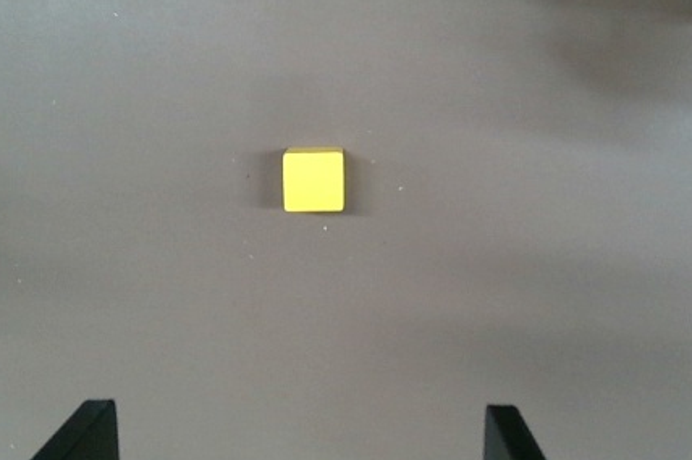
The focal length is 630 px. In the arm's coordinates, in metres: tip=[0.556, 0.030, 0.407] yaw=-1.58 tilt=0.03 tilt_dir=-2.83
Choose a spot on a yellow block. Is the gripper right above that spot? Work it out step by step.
Yellow block: pixel (314, 170)
Going straight down, the gripper lands at: (327, 203)
Offset right in the picture: about -0.010 m
Offset up in the picture: about 0.028 m
Picture right, in the arm's axes = (cos(yaw), sin(yaw)) = (cos(-1.58), sin(-1.58)) = (-0.009, -1.000)
Picture up, in the arm's axes = (-sin(yaw), cos(yaw)) = (1.000, -0.009)
Move = offset right * picture right + offset up * picture up = -0.010 * (-0.009, -1.000) + 0.028 * (1.000, -0.009) = (0.028, 0.010) m
Target = tip + move = (0.556, 0.030) + (0.028, 0.010) = (0.584, 0.040) m
Length of the move = sqrt(0.028^2 + 0.010^2) = 0.030 m
Lined up (within 0.02 m)? 0.030 >= 0.02, so no
